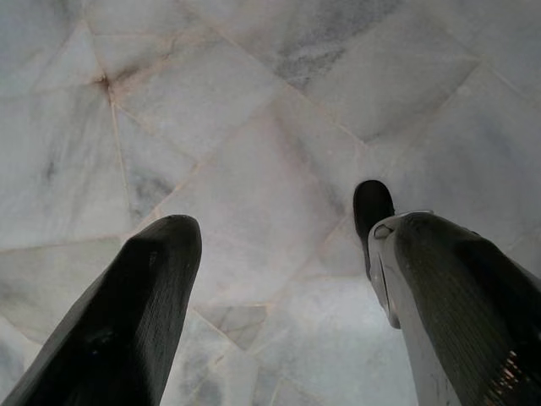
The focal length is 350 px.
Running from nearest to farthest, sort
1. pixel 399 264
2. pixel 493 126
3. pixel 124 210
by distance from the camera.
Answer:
1. pixel 399 264
2. pixel 493 126
3. pixel 124 210

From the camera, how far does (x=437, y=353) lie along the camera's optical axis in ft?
0.262

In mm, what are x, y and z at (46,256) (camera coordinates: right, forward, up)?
(-493, 736, -119)

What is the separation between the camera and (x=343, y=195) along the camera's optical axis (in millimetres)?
644

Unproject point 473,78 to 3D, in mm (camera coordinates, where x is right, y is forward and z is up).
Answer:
(364, 614, 225)

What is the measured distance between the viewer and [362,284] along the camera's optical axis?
64.4 cm

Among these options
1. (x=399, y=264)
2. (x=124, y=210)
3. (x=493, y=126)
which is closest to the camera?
(x=399, y=264)

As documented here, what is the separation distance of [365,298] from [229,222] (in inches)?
11.72

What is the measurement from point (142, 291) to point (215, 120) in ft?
2.108

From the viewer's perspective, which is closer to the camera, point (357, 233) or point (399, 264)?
point (399, 264)

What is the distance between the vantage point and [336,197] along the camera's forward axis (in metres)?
0.645

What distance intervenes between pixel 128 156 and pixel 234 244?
0.286 meters

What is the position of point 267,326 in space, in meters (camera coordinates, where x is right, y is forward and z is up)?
(-0.011, 0.668, -0.243)

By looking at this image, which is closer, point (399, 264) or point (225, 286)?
point (399, 264)

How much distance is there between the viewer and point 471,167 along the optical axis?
0.616 m

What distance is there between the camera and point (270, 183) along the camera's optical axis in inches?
25.99

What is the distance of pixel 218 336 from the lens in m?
0.683

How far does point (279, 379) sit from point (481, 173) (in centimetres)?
54.5

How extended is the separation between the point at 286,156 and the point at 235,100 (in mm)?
149

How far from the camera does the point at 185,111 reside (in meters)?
0.681

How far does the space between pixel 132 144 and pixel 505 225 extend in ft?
2.400

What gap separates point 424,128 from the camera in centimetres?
62.4

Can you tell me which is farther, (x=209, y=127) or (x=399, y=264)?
(x=209, y=127)
